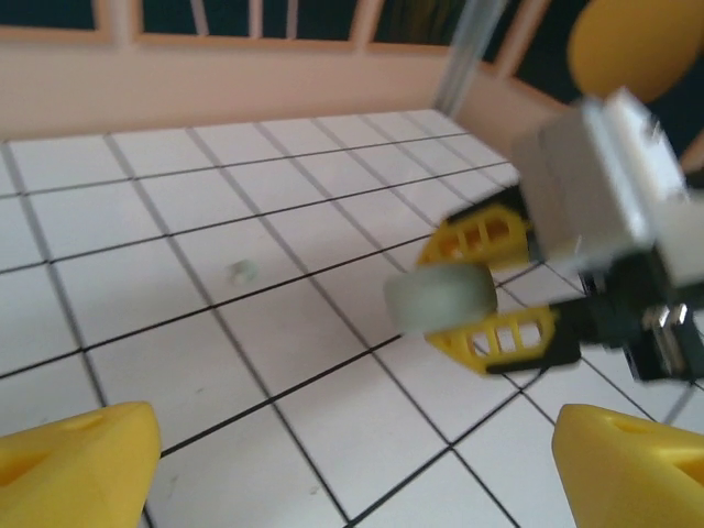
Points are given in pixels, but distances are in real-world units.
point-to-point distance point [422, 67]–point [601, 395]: 635 mm
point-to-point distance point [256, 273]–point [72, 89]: 302 mm
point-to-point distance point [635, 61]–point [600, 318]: 666 mm
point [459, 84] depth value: 848 mm
